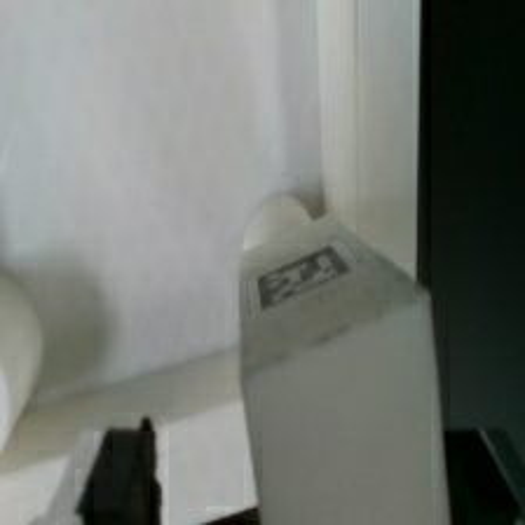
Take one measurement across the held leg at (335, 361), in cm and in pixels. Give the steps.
Actual size ≈ 3.7 cm
Edges: (243, 370), (434, 353)
Size in pixels = sqrt((434 - 243)^2 + (370 - 353)^2) = 192 px
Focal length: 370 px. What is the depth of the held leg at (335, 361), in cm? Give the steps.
Distance = focal length * actual size / size in pixels = 370 * 3.7 / 192 = 7.1 cm
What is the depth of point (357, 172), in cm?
12.5
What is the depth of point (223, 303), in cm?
15.3
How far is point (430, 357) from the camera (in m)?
0.071
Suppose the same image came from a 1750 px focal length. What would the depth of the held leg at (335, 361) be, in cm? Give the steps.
Distance = focal length * actual size / size in pixels = 1750 * 3.7 / 192 = 33.7 cm
